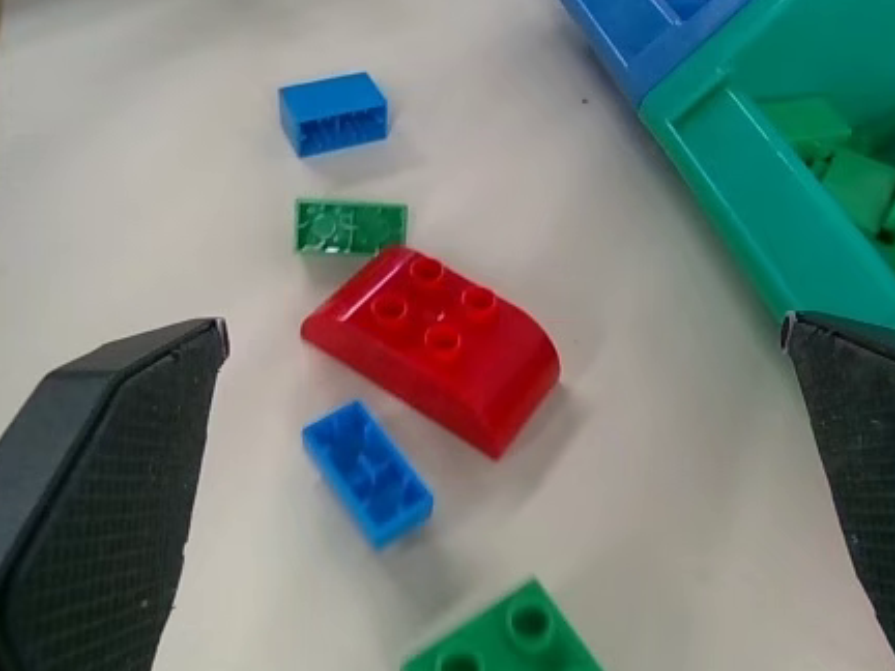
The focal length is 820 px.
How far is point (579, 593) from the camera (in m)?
0.177
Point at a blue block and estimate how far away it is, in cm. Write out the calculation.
Location: (369, 475)
Endpoints: (328, 414), (409, 530)
Size in pixels = √((409 − 328)² + (530 − 414)²) = 141 px
True size ≈ 3.2 cm
Depth = focal length × true size ÷ size in pixels = 820 × 3.2 ÷ 141 = 18.6 cm
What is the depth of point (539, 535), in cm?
18.5
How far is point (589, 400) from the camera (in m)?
0.211
